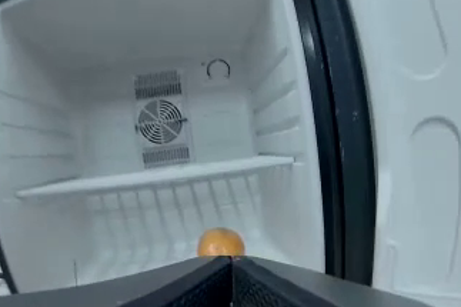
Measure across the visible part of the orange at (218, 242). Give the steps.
Actual span ≈ 6.2 cm
Edges: (199, 242), (243, 242)
Span in pixels = 243 - 199 = 44 px
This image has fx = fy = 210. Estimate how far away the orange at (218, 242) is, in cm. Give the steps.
Depth = focal length × actual span / span in pixels = 210 × 6.2 / 44 = 29.6 cm
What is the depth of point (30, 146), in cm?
23.9
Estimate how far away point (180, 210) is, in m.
0.409
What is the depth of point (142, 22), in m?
0.272
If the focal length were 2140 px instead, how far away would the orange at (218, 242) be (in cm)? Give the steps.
Depth = focal length × actual span / span in pixels = 2140 × 6.2 / 44 = 301.5 cm
